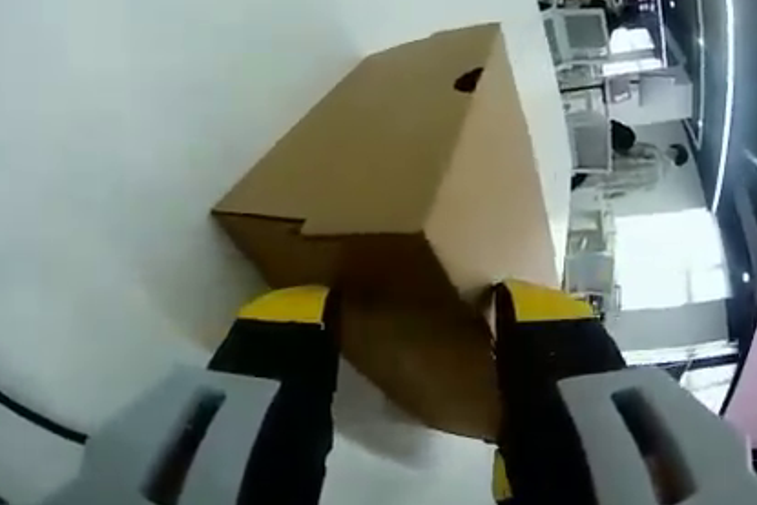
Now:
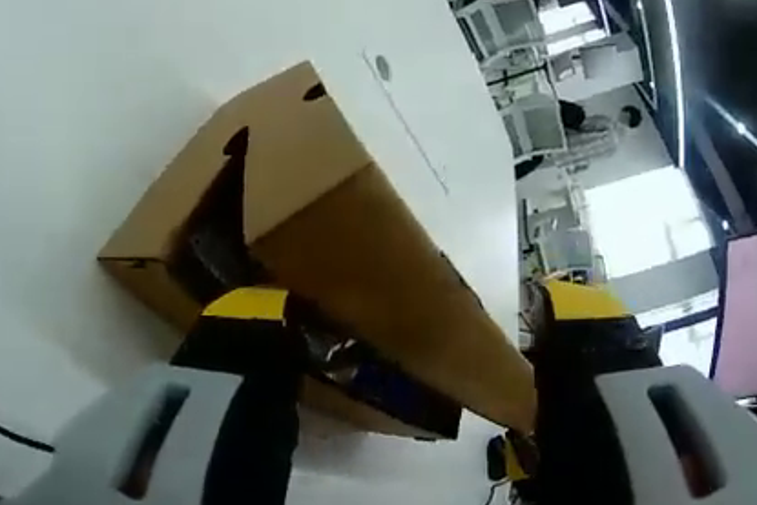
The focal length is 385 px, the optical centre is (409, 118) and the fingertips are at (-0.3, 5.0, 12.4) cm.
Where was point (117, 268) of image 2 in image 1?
[230, 223]
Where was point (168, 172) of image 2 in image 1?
[304, 122]
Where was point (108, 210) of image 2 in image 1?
[236, 151]
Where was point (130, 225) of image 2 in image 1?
[252, 177]
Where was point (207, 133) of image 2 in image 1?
[350, 86]
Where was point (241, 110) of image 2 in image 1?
[394, 66]
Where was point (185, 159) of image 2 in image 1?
[322, 111]
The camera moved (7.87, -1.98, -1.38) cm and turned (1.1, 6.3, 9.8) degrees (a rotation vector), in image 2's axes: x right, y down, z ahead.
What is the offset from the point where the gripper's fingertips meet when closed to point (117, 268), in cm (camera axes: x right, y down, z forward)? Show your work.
Match in image 1: (230, 223)
Lens distortion: too large to triangulate
Depth by eye ≈ 14.2 cm
Right of the camera ≈ -14.8 cm
Down from the camera ≈ 7.6 cm
Offset = (right, down, depth) − fingertips = (-14.8, 7.6, 14.2) − (-0.3, 5.0, 12.4) = (-14.5, 2.6, 1.8) cm
Would the fingertips close on that exact spot? no
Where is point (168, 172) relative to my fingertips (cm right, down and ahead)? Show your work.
Match in image 1: (304, 122)
Lens distortion: too large to triangulate
Depth by eye ≈ 19.6 cm
Right of the camera ≈ -14.4 cm
Down from the camera ≈ 3.2 cm
Offset = (right, down, depth) − fingertips = (-14.4, 3.2, 19.6) − (-0.3, 5.0, 12.4) = (-14.1, -1.8, 7.2) cm
Would the fingertips close on that exact spot? no
